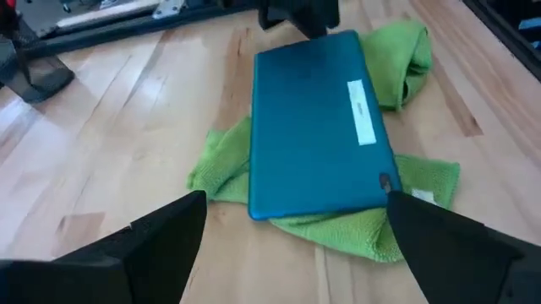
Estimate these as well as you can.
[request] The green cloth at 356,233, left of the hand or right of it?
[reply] right
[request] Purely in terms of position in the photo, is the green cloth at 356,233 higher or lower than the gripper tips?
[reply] lower
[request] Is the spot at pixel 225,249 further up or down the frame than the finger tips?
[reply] down
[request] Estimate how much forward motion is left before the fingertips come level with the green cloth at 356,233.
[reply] 2 inches
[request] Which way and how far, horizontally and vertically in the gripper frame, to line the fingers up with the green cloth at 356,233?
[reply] right: 2 inches and down: 2 inches
